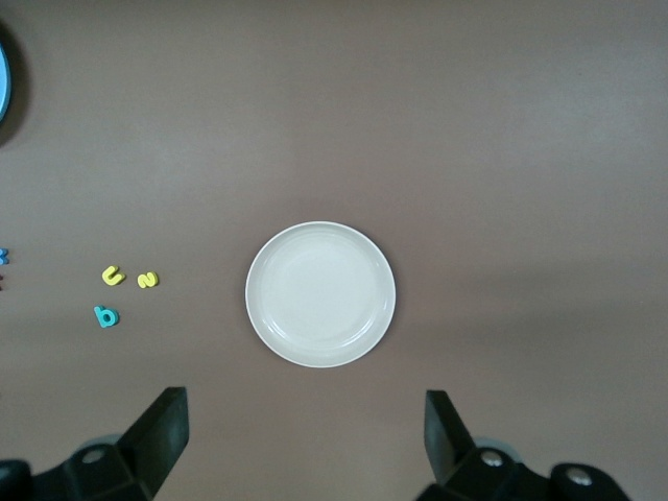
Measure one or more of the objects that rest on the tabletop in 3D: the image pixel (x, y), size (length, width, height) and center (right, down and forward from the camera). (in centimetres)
white plate: [318, 293], [19.4, 19.3, 1.9], [-1.8, 6.0, 54.8] cm

